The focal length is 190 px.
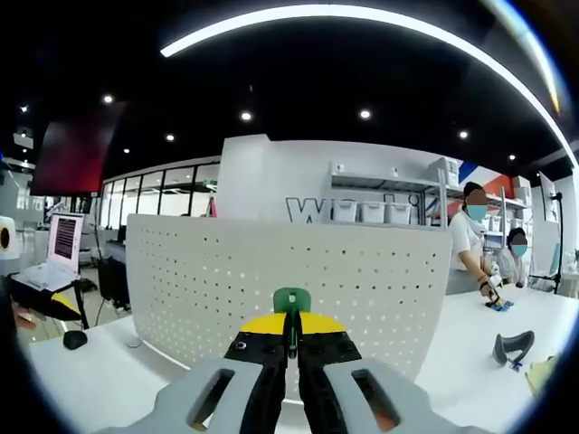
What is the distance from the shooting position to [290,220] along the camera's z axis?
275.0 cm

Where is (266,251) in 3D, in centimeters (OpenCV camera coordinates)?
(-4.0, 4.3, 29.2)

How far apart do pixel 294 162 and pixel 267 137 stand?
0.61 meters

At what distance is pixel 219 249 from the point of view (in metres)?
0.31

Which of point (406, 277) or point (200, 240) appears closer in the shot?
point (406, 277)

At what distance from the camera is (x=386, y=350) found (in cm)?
24.8

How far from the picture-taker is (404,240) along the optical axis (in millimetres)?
256

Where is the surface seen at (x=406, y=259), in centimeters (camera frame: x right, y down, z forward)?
(17.5, 5.5, 25.4)

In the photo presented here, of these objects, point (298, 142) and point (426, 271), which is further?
point (298, 142)

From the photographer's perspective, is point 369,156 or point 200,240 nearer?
point 200,240

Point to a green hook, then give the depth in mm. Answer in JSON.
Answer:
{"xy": [291, 300], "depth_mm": 117}

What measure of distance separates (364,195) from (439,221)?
48.29 inches

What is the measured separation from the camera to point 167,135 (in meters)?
2.62

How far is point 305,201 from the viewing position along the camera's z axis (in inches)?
107.83

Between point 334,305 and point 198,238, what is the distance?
25.7cm

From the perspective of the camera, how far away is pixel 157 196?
3800mm

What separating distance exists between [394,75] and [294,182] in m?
2.08

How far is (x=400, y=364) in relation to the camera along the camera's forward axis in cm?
23.9
